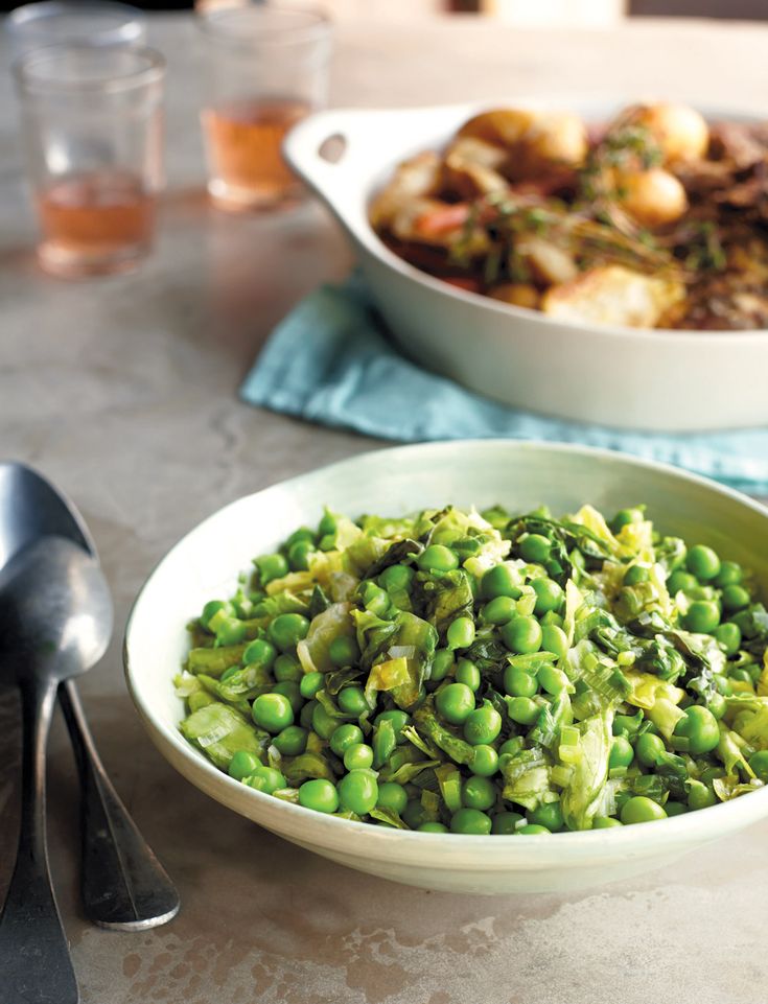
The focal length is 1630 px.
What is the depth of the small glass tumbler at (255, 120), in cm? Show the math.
Edges: (266, 5), (266, 207)
Physical size: about 10.9 cm
Apparent size = 207 - 5 = 202 px
Distance = focal length * physical size / apparent size = 1630 * 10.9 / 202 = 88.0 cm
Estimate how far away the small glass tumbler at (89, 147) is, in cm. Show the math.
Edges: (89, 46), (89, 276)
Physical size: about 11.5 cm
Apparent size = 276 - 46 = 230 px
Distance = focal length * physical size / apparent size = 1630 * 11.5 / 230 = 81.5 cm
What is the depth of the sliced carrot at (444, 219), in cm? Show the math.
Edges: (414, 221), (465, 221)
Physical size: about 2.3 cm
Apparent size = 465 - 414 = 51 px
Distance = focal length * physical size / apparent size = 1630 * 2.3 / 51 = 73.5 cm
